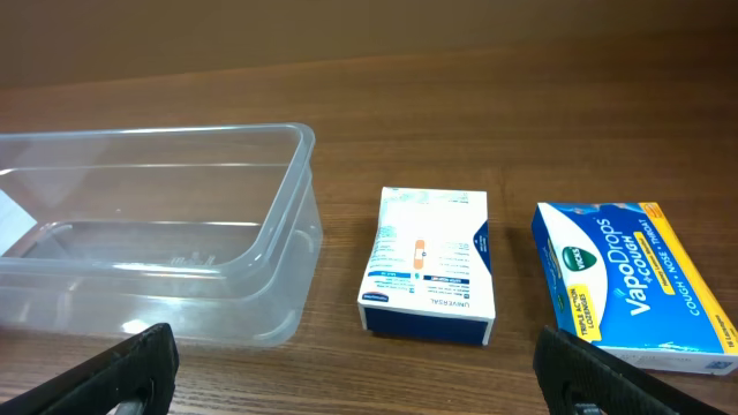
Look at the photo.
When you look at this picture and think about how far things are from the camera, which would you say is nearer, the spot at pixel 499,244 or the spot at pixel 686,40?
[a] the spot at pixel 686,40
[b] the spot at pixel 499,244
[b]
From the camera, how far is the spot at pixel 175,181?
[a] 12.0 inches
[b] 6.8 inches
[c] 2.2 inches
[d] 3.8 inches
[a]
Depth to the spot at pixel 378,159, please.
[a] 15.4 inches
[b] 29.0 inches
[a]
What is the distance between the spot at pixel 423,307 and the spot at pixel 686,40, measured point to point?
[a] 22.2 inches
[b] 43.6 inches
[a]
